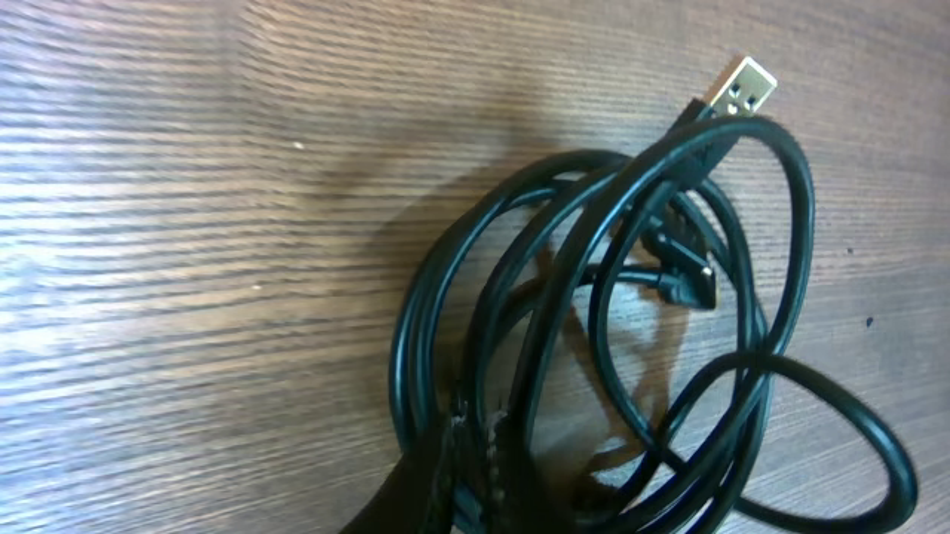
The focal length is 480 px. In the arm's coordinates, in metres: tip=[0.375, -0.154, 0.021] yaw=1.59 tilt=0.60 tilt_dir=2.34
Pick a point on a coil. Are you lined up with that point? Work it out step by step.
Coil: at (624, 327)
Where the gripper would land if lowered vertically: (426, 400)
Gap right in the picture ≈ 0.072 m
Gap up in the picture ≈ 0.012 m
Picture right, in the arm's axes = (cos(yaw), sin(yaw)) = (cos(1.59), sin(1.59)) = (-0.019, 1.000)
Picture up, in the arm's axes = (-sin(yaw), cos(yaw)) = (-1.000, -0.019)
Move = gap right · picture right + gap up · picture up = 0.072 · (-0.019, 1.000) + 0.012 · (-1.000, -0.019) = (-0.013, 0.072) m
Target = tip + move = (0.375, -0.154) + (-0.013, 0.072) = (0.362, -0.082) m
Distance to move = √((-0.013)² + 0.072²) = 0.073 m
Lined up (within 0.02 m)? 0.073 ≥ 0.02, so no
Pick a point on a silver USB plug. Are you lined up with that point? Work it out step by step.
Silver USB plug: at (742, 89)
Where the gripper would land if lowered vertically: (426, 400)
Gap right in the picture ≈ 0.078 m
Gap up in the picture ≈ 0.080 m
Picture right, in the arm's axes = (cos(yaw), sin(yaw)) = (cos(1.59), sin(1.59)) = (-0.019, 1.000)
Picture up, in the arm's axes = (-sin(yaw), cos(yaw)) = (-1.000, -0.019)
Move = gap right · picture right + gap up · picture up = 0.078 · (-0.019, 1.000) + 0.080 · (-1.000, -0.019) = (-0.081, 0.076) m
Target = tip + move = (0.375, -0.154) + (-0.081, 0.076) = (0.294, -0.078) m
Distance to move = √((-0.081)² + 0.076²) = 0.111 m
Lined up (within 0.02 m)? 0.111 ≥ 0.02, so no
